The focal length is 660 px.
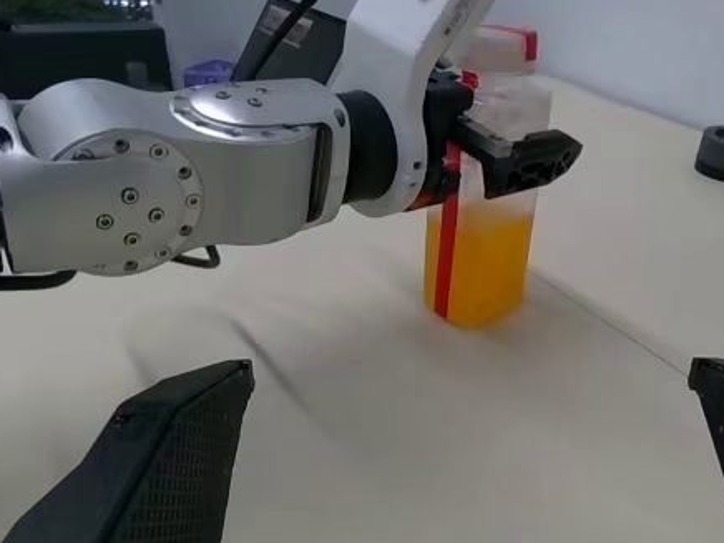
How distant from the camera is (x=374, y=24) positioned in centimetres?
29.2

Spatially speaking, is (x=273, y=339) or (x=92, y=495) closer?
(x=92, y=495)

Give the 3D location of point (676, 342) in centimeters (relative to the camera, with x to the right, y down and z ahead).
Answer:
(18.8, 4.3, 37.9)

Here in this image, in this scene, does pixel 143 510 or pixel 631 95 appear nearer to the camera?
pixel 143 510

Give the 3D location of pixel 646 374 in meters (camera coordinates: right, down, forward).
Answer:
(0.158, 0.057, 0.353)

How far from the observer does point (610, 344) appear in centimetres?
37.8

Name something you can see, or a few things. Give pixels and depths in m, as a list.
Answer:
- bottle (485, 259): 0.380 m

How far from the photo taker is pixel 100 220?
23.7cm

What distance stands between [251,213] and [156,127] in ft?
0.166

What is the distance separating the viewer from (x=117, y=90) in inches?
9.53

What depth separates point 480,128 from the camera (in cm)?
32.8

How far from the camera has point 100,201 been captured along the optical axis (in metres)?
0.231

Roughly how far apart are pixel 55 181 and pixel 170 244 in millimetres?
46

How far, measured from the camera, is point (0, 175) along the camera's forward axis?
0.215m

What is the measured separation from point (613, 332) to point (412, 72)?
0.205 metres

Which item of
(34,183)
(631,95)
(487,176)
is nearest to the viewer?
(34,183)

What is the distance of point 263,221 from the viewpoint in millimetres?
275

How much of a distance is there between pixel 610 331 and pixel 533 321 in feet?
0.152
